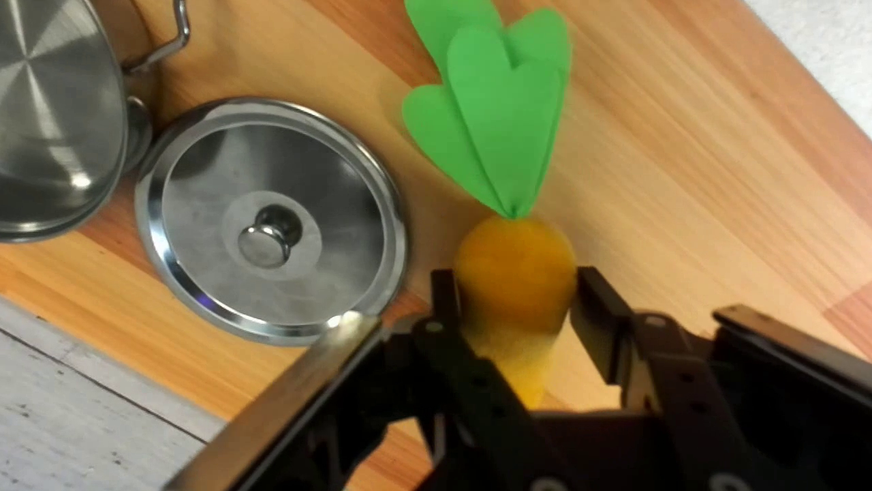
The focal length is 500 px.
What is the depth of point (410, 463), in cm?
25.1
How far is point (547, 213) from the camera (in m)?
0.186
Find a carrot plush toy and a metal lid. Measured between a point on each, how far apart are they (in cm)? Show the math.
Carrot plush toy: at (482, 118), depth ≈ 15.9 cm
Metal lid: at (270, 220), depth ≈ 18.5 cm
Offset in the image plane ≈ 8.2 cm
Depth offset = 18.5 - 15.9 = 2.6 cm
Straight-line distance = √(offset in the image plane² + depth offset²) = √(8.2² + 2.6²) = 8.6 cm
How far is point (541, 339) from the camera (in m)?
0.160
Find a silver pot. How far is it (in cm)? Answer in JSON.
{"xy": [58, 191], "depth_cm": 16.9}
